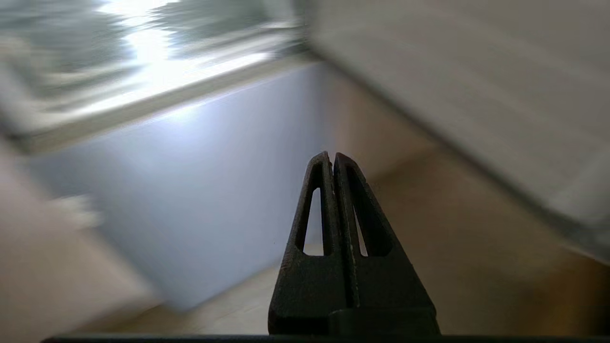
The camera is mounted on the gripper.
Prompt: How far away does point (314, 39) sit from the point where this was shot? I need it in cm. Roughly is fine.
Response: About 56 centimeters.

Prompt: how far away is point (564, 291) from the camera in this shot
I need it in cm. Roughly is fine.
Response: About 79 centimeters.

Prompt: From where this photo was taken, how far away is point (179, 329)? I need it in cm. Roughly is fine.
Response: About 101 centimeters.

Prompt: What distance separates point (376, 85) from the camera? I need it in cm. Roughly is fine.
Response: About 48 centimeters.

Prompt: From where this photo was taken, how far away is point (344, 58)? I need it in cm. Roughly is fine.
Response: About 52 centimeters.

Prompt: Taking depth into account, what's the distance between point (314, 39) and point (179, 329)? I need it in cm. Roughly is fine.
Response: About 99 centimeters.

